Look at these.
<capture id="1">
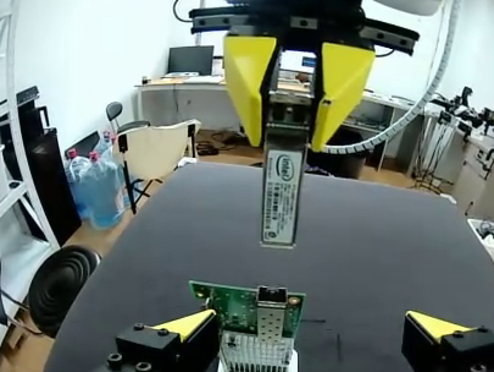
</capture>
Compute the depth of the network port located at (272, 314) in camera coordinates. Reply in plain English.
12.8 cm from the camera.
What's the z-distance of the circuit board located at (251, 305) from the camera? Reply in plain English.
It's 13.8 cm away.
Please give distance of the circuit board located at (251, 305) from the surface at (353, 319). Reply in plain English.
approx 19.3 cm
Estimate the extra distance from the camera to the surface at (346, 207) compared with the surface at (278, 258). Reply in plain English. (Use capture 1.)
Close to 11.1 cm.
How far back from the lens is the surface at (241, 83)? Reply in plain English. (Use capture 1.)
It's 10.8 cm away.
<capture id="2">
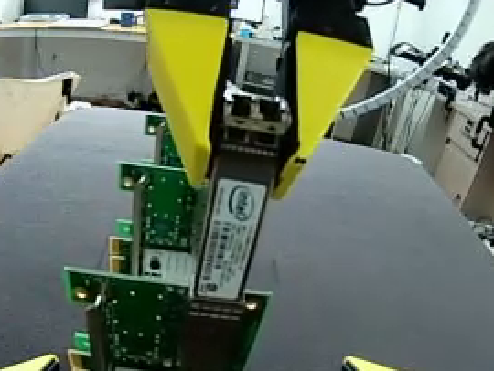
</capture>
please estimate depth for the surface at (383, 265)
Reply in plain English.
Somewhere near 40.5 cm.
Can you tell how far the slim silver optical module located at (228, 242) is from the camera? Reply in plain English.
I'd say 10.4 cm.
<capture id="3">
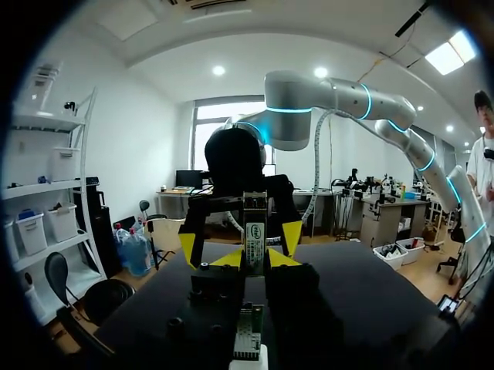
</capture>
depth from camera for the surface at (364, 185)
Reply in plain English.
About 171.1 cm.
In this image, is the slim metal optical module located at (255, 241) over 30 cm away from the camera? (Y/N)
N
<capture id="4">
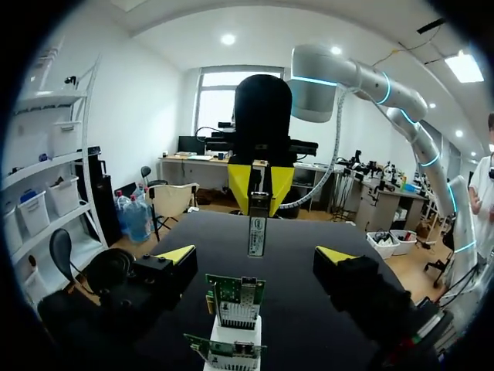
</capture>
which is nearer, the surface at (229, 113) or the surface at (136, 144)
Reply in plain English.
The surface at (136, 144) is the nearer one.
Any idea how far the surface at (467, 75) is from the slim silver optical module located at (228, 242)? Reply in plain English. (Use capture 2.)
About 224.4 cm.
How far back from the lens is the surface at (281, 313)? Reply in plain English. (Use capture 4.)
23.7 cm from the camera.
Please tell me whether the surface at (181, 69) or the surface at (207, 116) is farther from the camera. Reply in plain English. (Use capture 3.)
My answer is the surface at (207, 116).
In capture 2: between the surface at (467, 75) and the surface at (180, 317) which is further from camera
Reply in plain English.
My answer is the surface at (467, 75).
